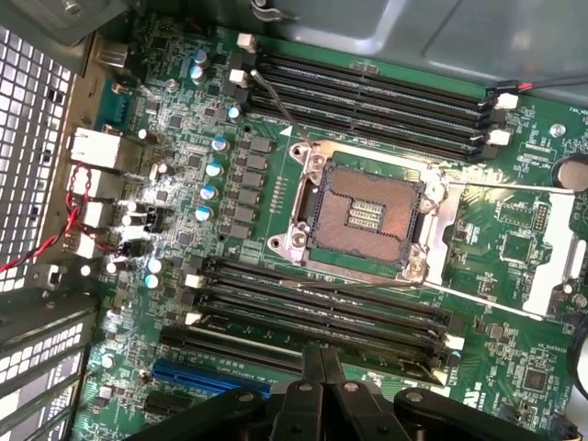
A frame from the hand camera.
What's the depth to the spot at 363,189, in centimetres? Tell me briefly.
In camera coordinates, the spot at 363,189 has a depth of 21.3 centimetres.
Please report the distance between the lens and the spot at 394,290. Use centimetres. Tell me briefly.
From the viewpoint of this photo, the spot at 394,290 is 21.4 centimetres away.
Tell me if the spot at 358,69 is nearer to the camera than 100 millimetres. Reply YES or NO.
NO
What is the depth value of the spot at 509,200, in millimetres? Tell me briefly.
From the lens, the spot at 509,200 is about 213 millimetres away.
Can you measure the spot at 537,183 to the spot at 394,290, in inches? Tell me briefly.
The 3D distance between the spot at 537,183 and the spot at 394,290 comes to 4.2 inches.
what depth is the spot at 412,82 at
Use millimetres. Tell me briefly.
The z-distance from the camera to the spot at 412,82 is 211 millimetres.
